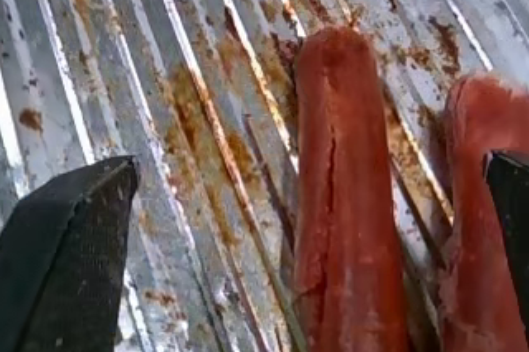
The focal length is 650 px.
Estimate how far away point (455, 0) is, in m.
0.147
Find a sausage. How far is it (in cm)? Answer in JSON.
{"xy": [347, 248], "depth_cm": 11.1}
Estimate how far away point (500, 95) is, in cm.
12.8
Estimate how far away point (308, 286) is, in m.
0.112
